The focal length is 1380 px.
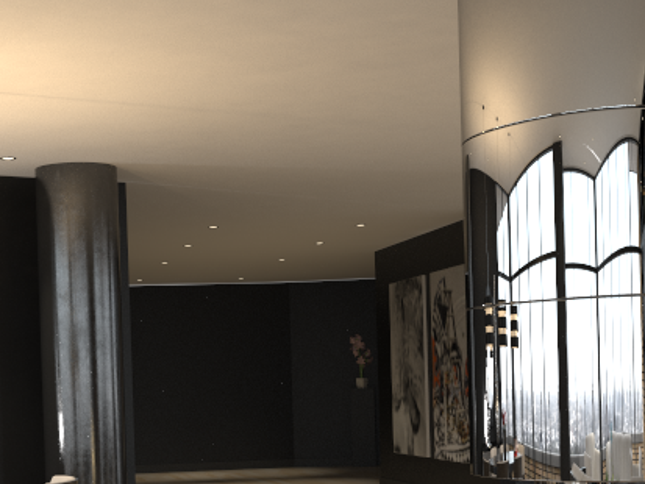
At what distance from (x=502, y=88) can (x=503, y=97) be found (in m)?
0.03

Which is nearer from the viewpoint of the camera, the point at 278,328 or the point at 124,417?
the point at 124,417

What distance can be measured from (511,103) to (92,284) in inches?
188

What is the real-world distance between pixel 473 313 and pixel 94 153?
4.38 m

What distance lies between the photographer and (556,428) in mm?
4557

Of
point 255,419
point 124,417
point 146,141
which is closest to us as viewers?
point 146,141

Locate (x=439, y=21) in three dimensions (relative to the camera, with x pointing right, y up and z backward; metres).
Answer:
(0.48, 0.91, -6.02)

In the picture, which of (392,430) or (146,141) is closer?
(146,141)

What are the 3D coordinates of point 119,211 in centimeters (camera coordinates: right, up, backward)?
(-146, 22, -995)

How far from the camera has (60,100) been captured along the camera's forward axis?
716cm

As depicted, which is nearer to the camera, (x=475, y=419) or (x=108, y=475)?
(x=475, y=419)

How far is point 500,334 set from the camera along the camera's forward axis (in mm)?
4768

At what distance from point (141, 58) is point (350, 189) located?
4.75m

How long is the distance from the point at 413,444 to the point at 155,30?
9419 millimetres

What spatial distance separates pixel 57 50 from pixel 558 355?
276cm

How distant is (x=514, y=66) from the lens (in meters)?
4.77

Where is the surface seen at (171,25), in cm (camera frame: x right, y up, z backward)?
(-63, 89, -583)

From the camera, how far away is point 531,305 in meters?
4.66

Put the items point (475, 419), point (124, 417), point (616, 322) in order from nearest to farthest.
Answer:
point (616, 322)
point (475, 419)
point (124, 417)

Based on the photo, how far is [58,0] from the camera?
5.37 m

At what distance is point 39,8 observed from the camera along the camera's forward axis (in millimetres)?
5460

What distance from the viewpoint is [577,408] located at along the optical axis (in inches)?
178

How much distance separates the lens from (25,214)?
9513mm
